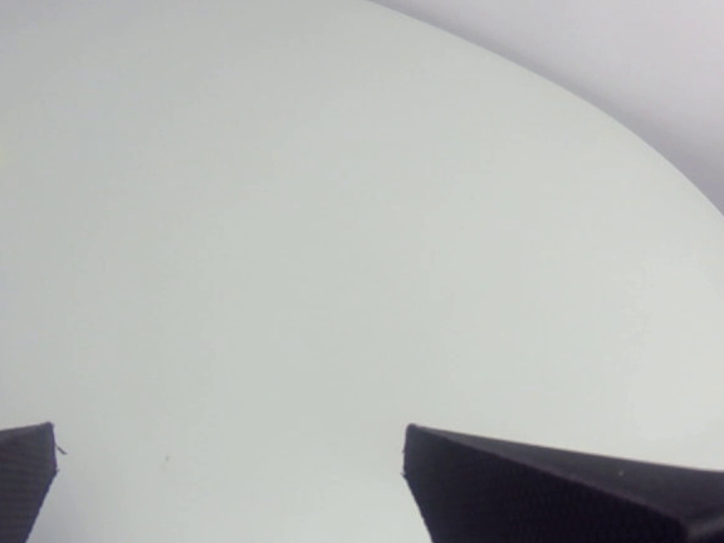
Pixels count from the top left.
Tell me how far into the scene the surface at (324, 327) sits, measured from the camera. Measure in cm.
34.9 centimetres
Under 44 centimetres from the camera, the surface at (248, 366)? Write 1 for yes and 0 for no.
1
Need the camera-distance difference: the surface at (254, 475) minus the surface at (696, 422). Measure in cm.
-11.8 centimetres
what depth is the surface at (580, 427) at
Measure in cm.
36.0 centimetres
